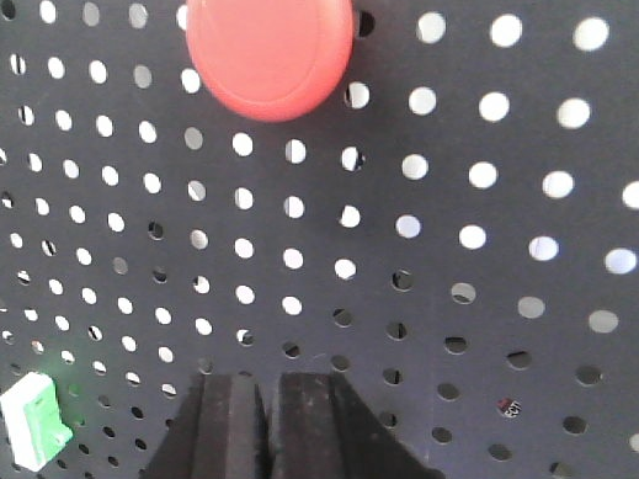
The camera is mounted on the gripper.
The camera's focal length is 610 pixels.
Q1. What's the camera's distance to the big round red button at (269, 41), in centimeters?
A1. Looks like 14.3 centimeters.

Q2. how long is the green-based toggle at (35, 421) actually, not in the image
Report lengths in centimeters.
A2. Estimated 3.8 centimeters.

